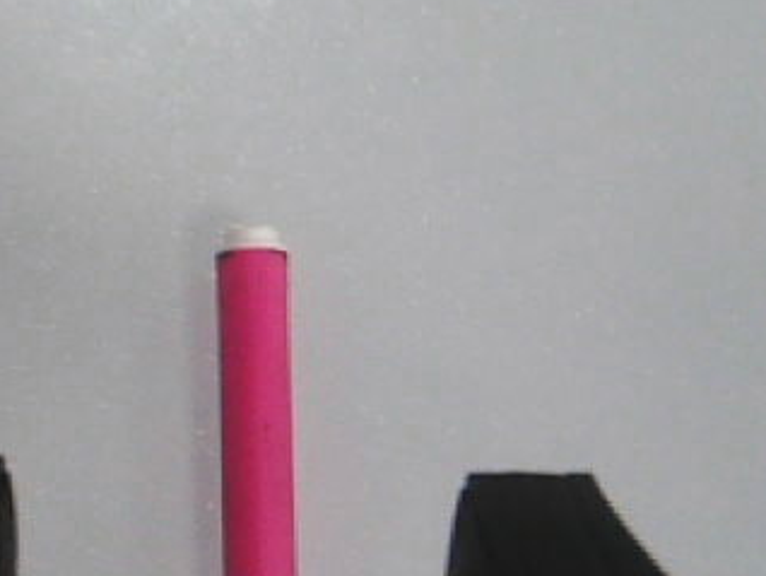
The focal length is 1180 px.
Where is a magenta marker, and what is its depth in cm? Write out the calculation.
Position in the image: (251, 268)
Edge pixels: (225, 565), (295, 563)
Size in pixels = √((295 − 225)² + (565 − 563)²) = 70 px
Real size ≈ 1.4 cm
Distance = focal length × real size / size in pixels = 1180 × 1.4 / 70 = 23.6 cm
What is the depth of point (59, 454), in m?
0.255
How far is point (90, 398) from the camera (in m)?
0.257
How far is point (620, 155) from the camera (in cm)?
27.1
